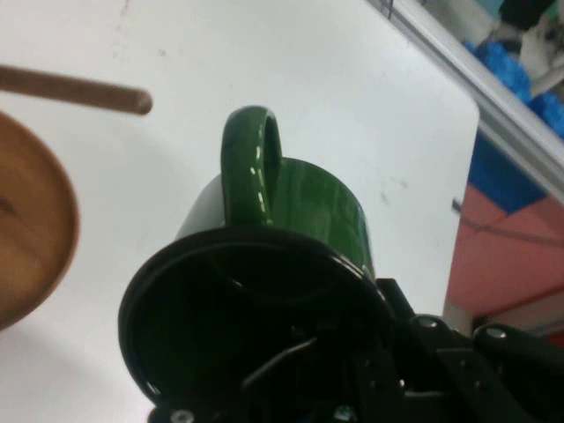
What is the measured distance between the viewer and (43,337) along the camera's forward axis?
0.30 metres

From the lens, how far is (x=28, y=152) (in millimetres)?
326

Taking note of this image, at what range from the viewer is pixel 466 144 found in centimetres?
63.7

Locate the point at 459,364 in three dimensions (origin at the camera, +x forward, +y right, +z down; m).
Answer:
(0.112, 0.037, 0.032)

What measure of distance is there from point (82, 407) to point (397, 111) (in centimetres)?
43.7

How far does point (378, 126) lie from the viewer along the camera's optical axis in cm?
55.7

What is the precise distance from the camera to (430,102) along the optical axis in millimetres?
637

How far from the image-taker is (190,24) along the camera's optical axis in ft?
1.54

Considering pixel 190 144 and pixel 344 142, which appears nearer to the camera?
pixel 190 144

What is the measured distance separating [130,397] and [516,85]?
90.6cm

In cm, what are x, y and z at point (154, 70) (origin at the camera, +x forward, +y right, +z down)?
(42.4, -10.1, -11.2)

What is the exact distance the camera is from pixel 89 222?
33.9 cm

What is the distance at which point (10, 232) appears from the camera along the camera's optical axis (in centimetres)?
29.9

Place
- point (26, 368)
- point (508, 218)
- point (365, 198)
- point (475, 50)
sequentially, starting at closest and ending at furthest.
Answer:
point (26, 368) < point (365, 198) < point (475, 50) < point (508, 218)

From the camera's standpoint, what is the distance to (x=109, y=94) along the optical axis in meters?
0.18

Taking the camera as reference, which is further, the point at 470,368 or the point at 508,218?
the point at 508,218

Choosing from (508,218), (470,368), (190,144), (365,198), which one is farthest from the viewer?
(508,218)

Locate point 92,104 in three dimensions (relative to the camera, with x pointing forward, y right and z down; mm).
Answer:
(180, -64, -36)

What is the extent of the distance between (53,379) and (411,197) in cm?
36.6

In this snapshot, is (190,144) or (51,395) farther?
(190,144)

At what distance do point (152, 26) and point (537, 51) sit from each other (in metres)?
2.01

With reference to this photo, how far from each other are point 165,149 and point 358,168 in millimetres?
195

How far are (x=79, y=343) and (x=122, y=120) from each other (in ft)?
0.53
